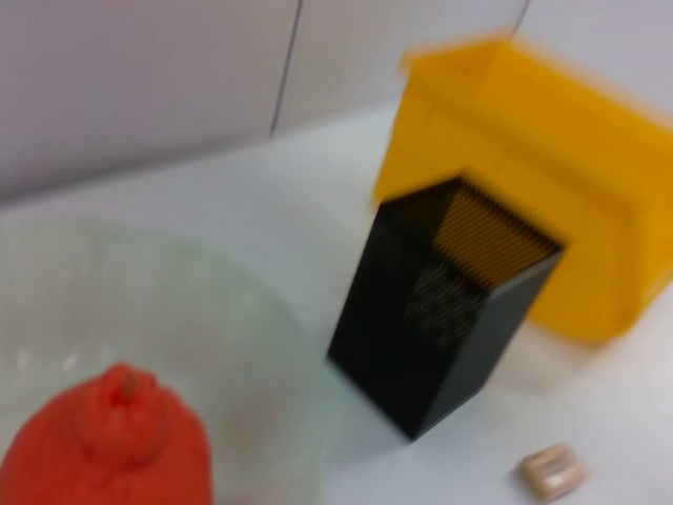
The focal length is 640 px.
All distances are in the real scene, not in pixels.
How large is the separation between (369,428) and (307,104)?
290 mm

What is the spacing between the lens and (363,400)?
31.3 cm

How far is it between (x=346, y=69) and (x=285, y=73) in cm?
6.1

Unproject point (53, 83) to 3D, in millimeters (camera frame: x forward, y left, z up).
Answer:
(373, 159, 99)

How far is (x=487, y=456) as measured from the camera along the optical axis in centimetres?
30.9

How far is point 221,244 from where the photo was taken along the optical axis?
36.3 centimetres

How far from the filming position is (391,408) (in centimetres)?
30.5

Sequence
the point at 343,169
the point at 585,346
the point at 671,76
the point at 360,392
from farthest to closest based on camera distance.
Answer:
the point at 671,76, the point at 343,169, the point at 585,346, the point at 360,392

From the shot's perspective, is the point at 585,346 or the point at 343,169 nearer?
the point at 585,346

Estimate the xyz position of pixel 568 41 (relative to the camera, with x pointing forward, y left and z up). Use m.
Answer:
(0.665, -0.245, 0.220)

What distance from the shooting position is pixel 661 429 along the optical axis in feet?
1.127

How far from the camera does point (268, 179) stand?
0.416 meters

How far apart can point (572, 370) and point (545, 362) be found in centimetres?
1.6

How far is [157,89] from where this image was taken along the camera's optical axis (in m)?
0.422

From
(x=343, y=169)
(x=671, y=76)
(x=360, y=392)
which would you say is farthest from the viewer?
(x=671, y=76)

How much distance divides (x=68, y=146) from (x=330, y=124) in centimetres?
18.2

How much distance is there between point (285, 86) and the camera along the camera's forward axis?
1.618 feet

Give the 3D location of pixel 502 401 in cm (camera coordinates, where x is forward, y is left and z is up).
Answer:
(33.3, -8.9, -7.6)

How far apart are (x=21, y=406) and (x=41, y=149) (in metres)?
0.170

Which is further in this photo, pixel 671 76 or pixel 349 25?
pixel 671 76

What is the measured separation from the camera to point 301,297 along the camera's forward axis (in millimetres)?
352

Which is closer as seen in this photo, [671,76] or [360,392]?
[360,392]
